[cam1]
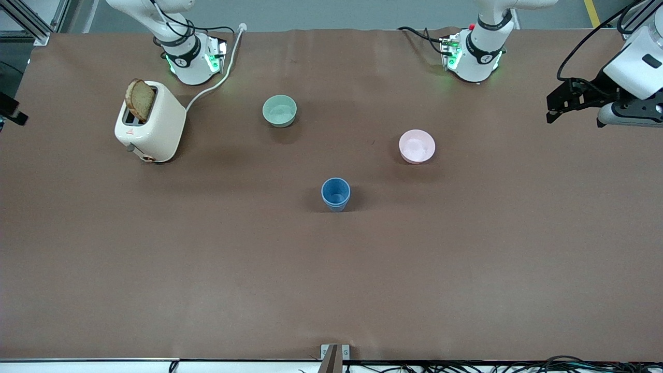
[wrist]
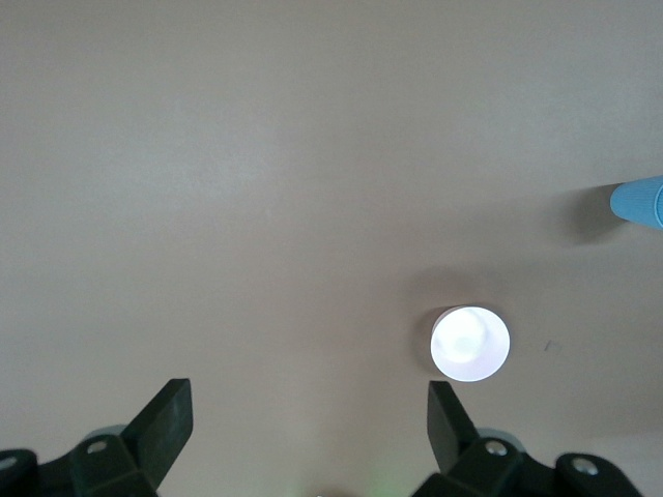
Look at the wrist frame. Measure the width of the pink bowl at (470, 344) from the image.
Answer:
4.9 inches
